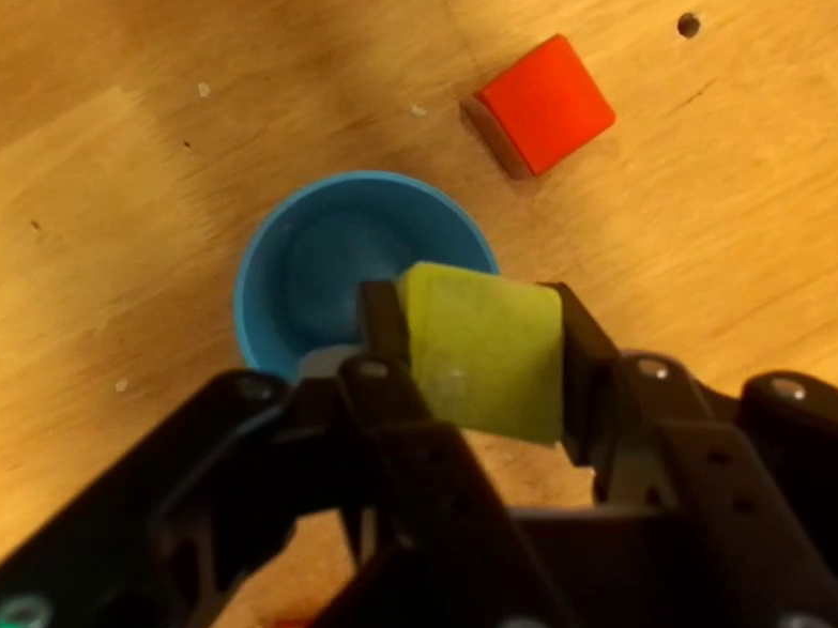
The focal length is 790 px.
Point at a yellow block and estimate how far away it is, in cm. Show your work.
Position in the image: (491, 373)
Endpoints: (480, 272), (480, 431)
Size in the image = 431 - 272 = 159 px
Actual size ≈ 3.1 cm
Depth = focal length · actual size / size in the image = 790 · 3.1 / 159 = 15.4 cm
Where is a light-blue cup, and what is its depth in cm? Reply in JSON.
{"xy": [304, 278], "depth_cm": 30.9}
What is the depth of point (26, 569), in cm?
8.3
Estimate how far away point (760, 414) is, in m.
0.118
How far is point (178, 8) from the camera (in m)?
0.323
